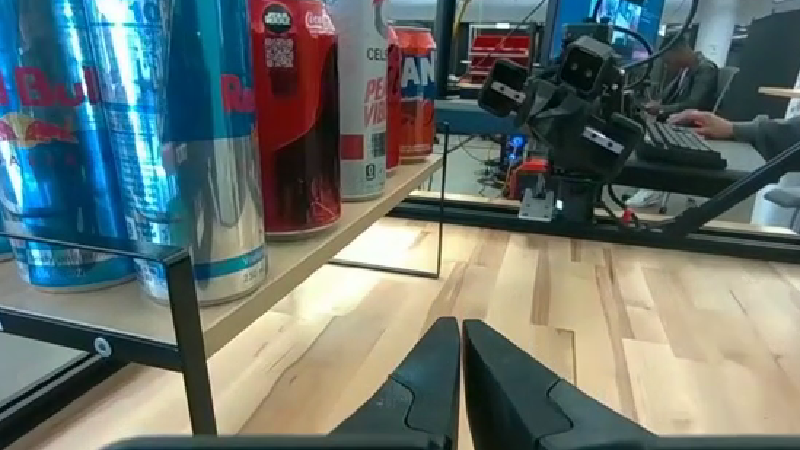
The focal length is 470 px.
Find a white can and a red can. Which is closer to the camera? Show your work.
White can: at (363, 187), depth: about 33.3 cm
Red can: at (416, 40), depth: about 42.4 cm
Compare the depths: 33.3 < 42.4
Answer: white can
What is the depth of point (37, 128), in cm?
17.7
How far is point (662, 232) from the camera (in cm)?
67.5
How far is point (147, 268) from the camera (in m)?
0.188
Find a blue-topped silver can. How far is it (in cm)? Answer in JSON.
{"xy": [172, 53], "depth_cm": 15.7}
